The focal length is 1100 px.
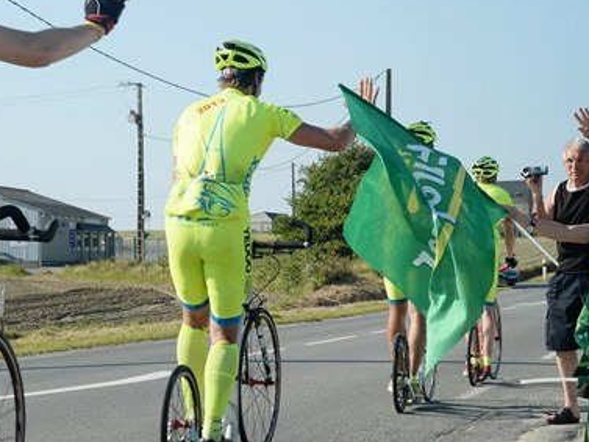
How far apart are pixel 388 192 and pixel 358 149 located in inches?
1802

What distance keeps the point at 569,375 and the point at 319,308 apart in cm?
2223

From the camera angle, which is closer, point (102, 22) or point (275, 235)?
point (102, 22)

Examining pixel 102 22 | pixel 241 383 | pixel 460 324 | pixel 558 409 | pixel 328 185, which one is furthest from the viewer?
pixel 328 185

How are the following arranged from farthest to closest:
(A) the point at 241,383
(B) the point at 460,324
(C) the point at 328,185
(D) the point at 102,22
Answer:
(C) the point at 328,185 > (A) the point at 241,383 > (B) the point at 460,324 > (D) the point at 102,22

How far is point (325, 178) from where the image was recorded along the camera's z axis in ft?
167

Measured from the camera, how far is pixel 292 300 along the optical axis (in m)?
33.7

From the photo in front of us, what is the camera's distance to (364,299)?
3625 cm

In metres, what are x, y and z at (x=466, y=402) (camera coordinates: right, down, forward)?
(1.46, 1.54, 9.22)

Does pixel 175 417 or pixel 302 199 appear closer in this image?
pixel 175 417

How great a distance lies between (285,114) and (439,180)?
1.06 m

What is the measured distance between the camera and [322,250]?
44.1m

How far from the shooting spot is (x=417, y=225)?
5481 millimetres

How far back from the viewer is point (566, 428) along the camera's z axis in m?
7.61

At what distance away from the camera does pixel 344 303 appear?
110 ft

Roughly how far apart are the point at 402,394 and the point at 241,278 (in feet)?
10.1

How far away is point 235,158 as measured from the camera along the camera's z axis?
19.4ft

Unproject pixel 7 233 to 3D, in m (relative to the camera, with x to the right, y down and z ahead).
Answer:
(-1.07, 0.05, 4.14)

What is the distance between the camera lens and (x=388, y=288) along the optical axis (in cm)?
891

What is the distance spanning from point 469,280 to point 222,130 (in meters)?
1.59

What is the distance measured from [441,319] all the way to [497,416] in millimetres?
3309

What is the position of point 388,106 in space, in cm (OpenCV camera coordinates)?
(382, -465, 4461)

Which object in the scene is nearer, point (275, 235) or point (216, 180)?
point (216, 180)
